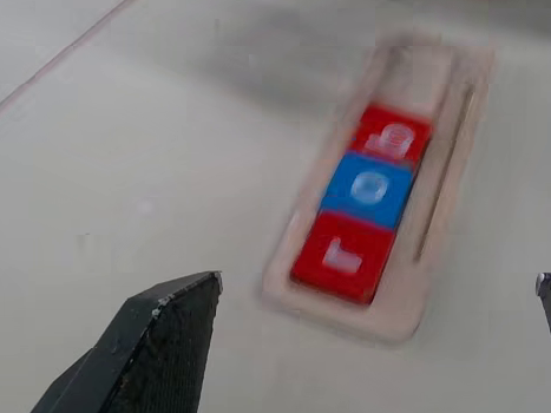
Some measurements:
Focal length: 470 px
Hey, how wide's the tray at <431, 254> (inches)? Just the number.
2.5
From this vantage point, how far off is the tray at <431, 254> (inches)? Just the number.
7.2
